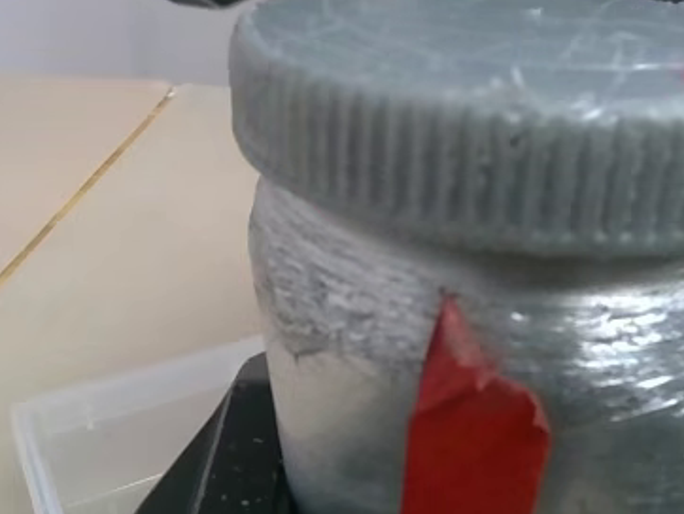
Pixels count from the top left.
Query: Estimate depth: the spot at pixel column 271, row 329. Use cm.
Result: 6.2
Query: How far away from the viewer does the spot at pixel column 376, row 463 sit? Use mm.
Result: 57
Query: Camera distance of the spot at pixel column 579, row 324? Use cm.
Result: 5.3
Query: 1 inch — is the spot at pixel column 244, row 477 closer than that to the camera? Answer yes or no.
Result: no
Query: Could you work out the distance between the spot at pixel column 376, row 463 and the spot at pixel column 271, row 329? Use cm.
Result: 1.4
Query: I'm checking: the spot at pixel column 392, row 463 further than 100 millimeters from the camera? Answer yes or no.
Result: no
